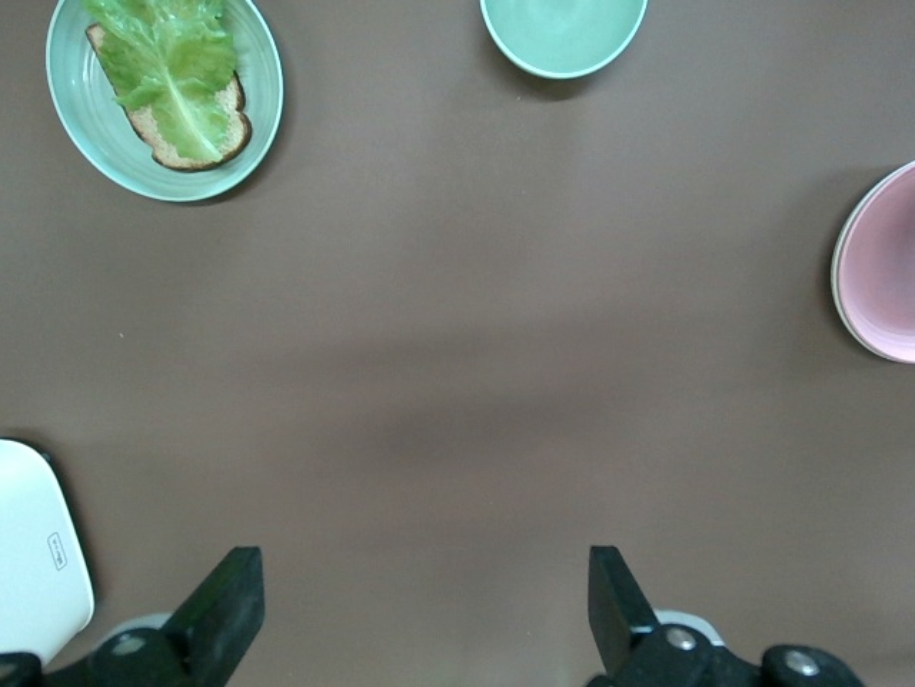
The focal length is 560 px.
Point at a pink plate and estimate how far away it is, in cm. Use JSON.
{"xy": [879, 265], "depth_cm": 52.4}
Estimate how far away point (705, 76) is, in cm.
49.8
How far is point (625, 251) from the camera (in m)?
0.532
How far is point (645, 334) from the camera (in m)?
0.550
